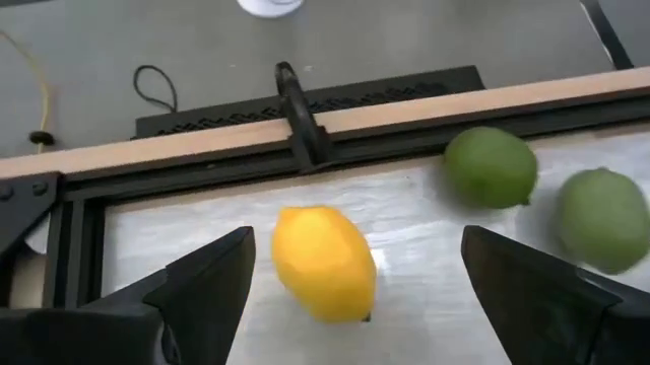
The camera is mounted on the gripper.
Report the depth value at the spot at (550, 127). About 21.8 cm
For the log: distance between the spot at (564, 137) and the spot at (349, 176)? About 15.4 cm
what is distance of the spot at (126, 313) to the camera About 5.5 cm
